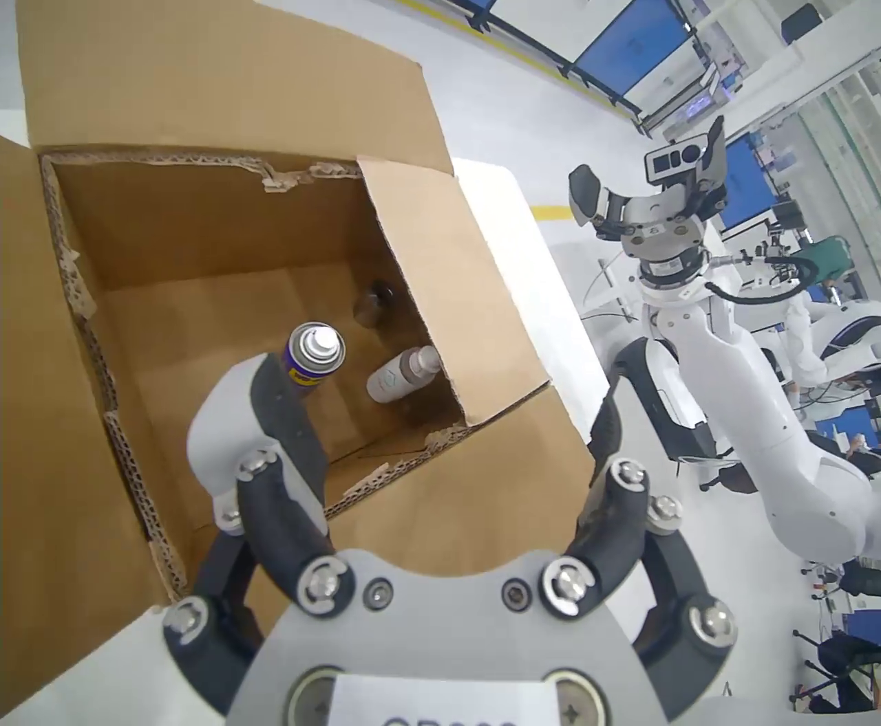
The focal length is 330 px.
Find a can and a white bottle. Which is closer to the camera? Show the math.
Can: at (313, 353), depth ≈ 25.3 cm
White bottle: at (398, 376), depth ≈ 31.3 cm
Depths: 25.3 < 31.3
Closer to the camera: can
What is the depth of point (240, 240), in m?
0.287
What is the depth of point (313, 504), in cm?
8.3
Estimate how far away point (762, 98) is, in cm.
369.6
